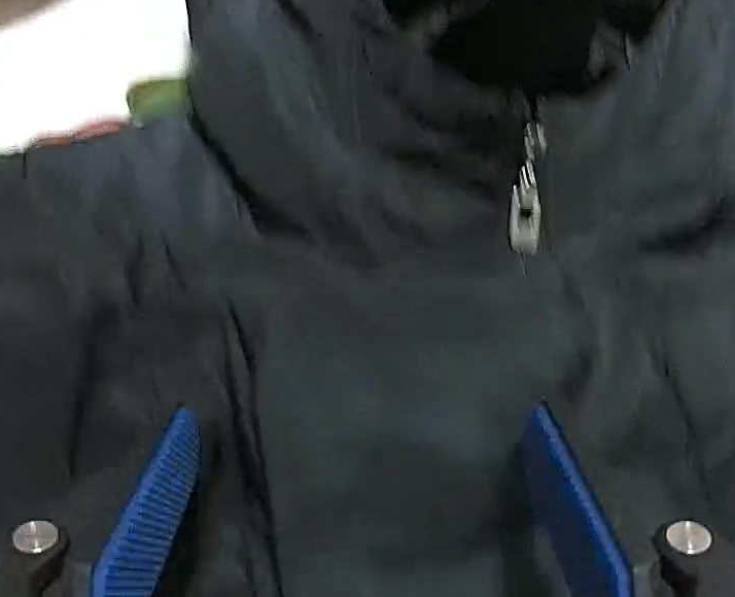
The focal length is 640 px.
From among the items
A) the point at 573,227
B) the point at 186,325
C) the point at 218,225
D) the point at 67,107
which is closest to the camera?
the point at 186,325

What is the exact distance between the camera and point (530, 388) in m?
0.141

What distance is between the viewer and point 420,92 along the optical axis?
21.1 cm

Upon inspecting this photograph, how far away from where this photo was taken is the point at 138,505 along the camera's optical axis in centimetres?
8.6

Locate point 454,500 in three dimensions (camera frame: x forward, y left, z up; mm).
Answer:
(123, -18, -41)

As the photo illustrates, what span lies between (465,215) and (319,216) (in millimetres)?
52

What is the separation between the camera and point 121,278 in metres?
0.150

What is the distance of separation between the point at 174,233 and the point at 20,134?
0.130 meters

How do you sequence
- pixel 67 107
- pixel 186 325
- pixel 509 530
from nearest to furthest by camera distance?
pixel 509 530, pixel 186 325, pixel 67 107

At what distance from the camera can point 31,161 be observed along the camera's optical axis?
0.181 m

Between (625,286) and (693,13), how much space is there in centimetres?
17.2

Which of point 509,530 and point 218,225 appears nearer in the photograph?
point 509,530

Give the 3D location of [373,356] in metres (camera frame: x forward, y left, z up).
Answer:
(0.141, -0.001, -0.013)

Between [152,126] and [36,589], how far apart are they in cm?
17.9

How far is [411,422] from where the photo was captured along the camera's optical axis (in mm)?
131

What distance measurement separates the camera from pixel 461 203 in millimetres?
218

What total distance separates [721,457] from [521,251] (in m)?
0.101

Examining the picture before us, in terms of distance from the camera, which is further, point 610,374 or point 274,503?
point 610,374

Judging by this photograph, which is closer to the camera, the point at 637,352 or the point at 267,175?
the point at 637,352

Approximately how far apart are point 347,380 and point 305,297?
2.7 centimetres

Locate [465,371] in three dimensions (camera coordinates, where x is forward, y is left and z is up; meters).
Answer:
(0.141, -0.022, -0.017)

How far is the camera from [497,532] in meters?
0.121

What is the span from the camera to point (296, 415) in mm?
131
